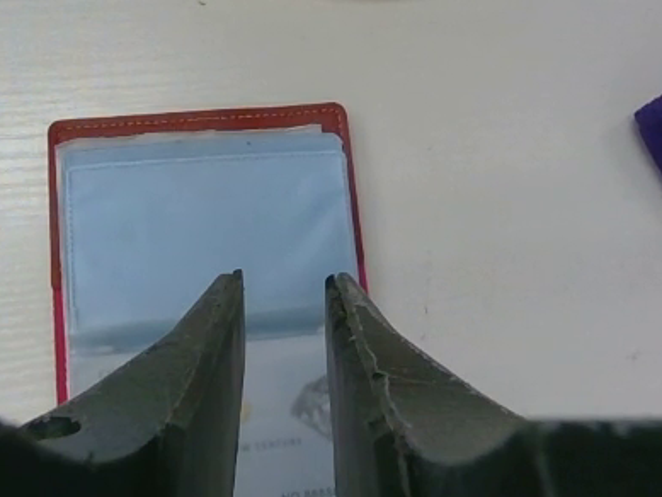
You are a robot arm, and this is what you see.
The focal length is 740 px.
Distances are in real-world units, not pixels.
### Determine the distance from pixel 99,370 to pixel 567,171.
Close to 18.3 centimeters.

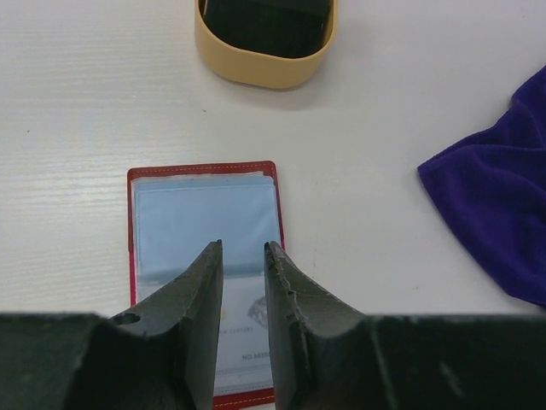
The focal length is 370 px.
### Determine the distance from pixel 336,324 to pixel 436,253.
Close to 24.1 centimeters.

